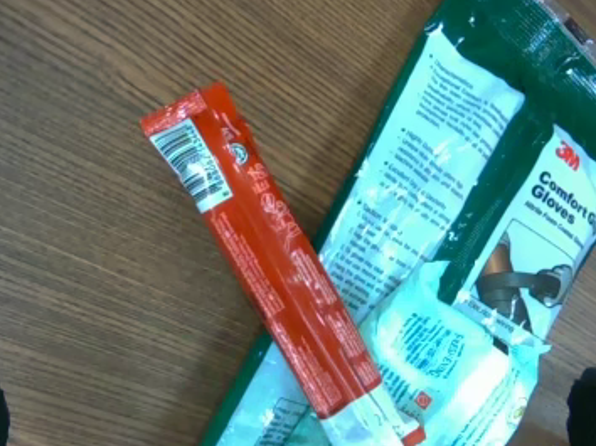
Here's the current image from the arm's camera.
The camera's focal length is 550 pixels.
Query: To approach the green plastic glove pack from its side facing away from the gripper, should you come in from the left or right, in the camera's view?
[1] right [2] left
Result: 1
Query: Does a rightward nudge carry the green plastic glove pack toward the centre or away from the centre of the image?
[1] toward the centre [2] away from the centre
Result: 2
